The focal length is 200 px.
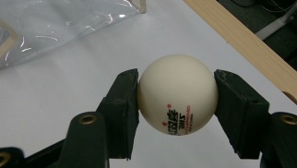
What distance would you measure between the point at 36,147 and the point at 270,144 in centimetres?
23.1

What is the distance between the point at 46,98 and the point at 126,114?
21.2 centimetres

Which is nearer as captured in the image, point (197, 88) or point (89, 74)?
point (197, 88)

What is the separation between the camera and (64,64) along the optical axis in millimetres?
275

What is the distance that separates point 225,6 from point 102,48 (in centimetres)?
135.6

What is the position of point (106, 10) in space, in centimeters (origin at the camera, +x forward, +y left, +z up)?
(33.4, 7.0, 12.3)

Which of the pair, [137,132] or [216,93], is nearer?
[216,93]

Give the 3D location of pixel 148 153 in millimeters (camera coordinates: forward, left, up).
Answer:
(239, -1, -81)

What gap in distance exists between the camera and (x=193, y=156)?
0.245 metres

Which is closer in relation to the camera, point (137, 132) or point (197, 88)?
point (197, 88)

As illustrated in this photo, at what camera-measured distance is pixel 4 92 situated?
247mm

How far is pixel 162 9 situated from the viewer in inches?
14.06

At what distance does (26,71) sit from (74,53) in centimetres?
6.2

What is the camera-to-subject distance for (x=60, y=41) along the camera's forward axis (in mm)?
292

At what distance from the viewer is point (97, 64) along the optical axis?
11.17 inches

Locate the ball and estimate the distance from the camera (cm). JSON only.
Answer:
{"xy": [177, 97], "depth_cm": 8.0}

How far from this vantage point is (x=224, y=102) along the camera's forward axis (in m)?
0.084

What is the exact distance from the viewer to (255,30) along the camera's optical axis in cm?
132.0
